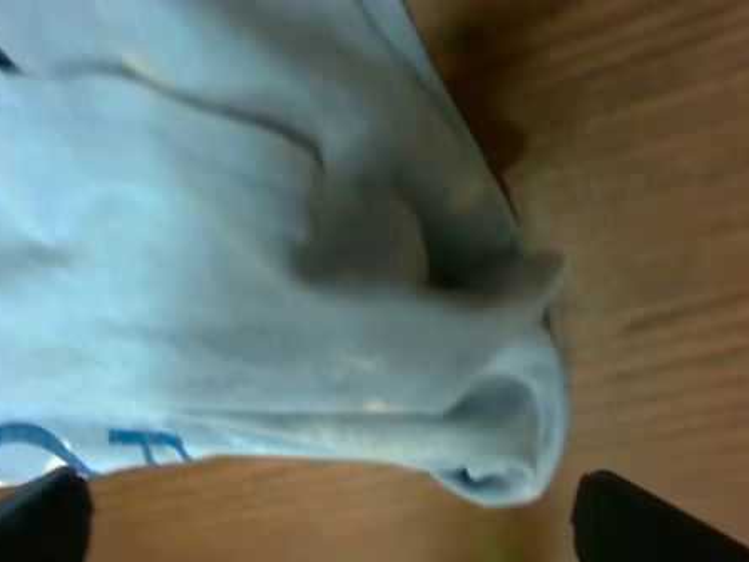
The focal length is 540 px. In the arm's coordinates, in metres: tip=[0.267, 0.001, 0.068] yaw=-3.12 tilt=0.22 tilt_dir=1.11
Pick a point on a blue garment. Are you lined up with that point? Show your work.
Blue garment: at (186, 176)
Where the gripper would land: (353, 321)
Offset right in the image ≈ -0.040 m
Offset up in the image ≈ 0.032 m
Image right, in the arm's axes = (cos(yaw), sin(yaw)) = (cos(-3.12), sin(-3.12)) = (-1.000, -0.022)
Image up, in the arm's axes = (-sin(yaw), cos(yaw)) = (0.022, -1.000)
Move = offset right * image right + offset up * image up = -0.040 * (-1.000, -0.022) + 0.032 * (0.022, -1.000) = (0.041, -0.031) m
Target = tip + move = (0.267, 0.001) + (0.041, -0.031) = (0.308, -0.030) m
Length of the move = sqrt(0.041^2 + (-0.031)^2) = 0.051 m
Lined up (within 0.02 m)? 0.051 >= 0.02, so no
